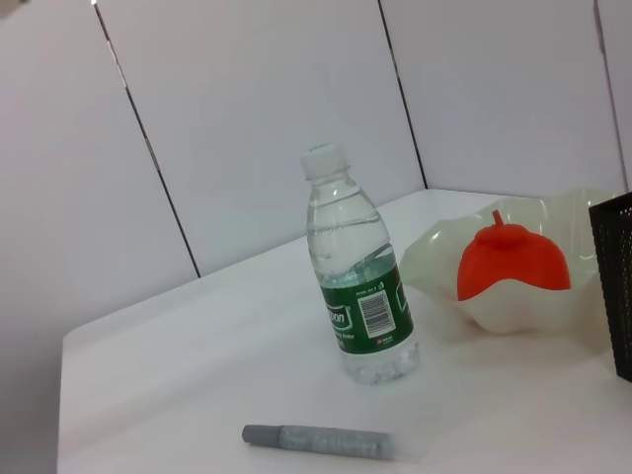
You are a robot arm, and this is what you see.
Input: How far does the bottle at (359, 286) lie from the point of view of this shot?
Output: Depth: 41.8 cm.
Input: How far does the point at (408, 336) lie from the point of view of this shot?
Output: Depth: 43.9 cm.
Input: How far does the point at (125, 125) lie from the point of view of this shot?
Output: Depth: 83.8 cm.
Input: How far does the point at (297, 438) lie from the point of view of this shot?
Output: Depth: 38.7 cm.
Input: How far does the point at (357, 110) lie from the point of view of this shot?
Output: Depth: 95.0 cm.
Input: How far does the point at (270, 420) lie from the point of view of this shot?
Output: Depth: 44.0 cm.
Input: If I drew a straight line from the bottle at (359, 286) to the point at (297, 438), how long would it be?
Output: Straight line: 10.9 cm.
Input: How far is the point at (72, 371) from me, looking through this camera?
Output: 66.1 cm from the camera.
